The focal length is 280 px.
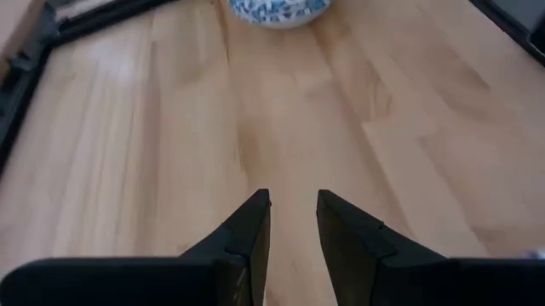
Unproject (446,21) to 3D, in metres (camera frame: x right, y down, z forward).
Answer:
(0.223, -0.174, 0.353)

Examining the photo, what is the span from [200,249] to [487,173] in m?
0.28

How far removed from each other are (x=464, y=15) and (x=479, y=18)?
0.02 metres

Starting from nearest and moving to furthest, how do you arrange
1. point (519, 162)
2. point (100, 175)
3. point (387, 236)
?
point (387, 236)
point (519, 162)
point (100, 175)

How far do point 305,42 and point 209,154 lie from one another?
21.6 centimetres

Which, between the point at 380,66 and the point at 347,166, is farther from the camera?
the point at 380,66

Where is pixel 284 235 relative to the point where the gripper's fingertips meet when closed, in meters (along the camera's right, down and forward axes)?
(0.000, 0.059, 0.159)

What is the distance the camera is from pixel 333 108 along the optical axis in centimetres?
33.0

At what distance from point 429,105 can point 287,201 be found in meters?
0.18

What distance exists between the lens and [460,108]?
0.942ft

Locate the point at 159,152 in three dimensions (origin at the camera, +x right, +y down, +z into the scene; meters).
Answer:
(-0.154, -0.004, 0.369)

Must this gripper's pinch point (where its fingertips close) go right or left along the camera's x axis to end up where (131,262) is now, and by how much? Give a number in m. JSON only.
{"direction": "left", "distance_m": 0.028}

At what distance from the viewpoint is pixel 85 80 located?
0.51m

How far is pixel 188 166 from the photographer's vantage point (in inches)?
13.54

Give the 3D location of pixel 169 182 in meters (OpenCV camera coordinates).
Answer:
(-0.129, 0.033, 0.339)

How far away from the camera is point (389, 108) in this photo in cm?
30.9

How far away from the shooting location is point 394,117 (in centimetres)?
30.1

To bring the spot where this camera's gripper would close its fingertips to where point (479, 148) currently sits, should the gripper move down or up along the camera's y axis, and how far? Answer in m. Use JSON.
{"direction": "up", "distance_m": 0.026}

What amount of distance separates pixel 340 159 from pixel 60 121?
0.47m

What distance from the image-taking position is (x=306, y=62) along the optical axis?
0.38 m

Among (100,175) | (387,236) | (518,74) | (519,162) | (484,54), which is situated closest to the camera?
(387,236)

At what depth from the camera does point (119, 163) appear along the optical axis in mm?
378

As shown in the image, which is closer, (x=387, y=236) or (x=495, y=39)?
(x=387, y=236)

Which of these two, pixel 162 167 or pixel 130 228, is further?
pixel 162 167

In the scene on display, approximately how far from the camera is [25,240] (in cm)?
35.1

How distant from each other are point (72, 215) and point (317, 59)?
1.257ft

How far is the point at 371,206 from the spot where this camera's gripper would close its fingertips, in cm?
17.4
